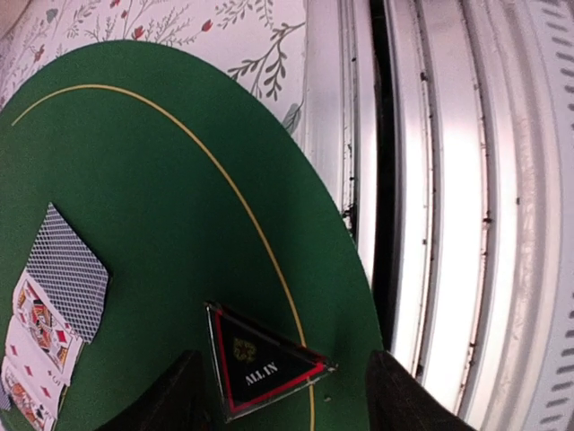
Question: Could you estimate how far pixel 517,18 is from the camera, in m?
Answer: 0.115 meters

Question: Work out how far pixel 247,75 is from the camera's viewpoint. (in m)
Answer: 0.149 meters

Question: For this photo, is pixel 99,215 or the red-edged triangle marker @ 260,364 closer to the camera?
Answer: the red-edged triangle marker @ 260,364

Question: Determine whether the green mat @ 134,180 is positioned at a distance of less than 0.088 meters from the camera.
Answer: no

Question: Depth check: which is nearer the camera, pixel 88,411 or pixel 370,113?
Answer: pixel 370,113

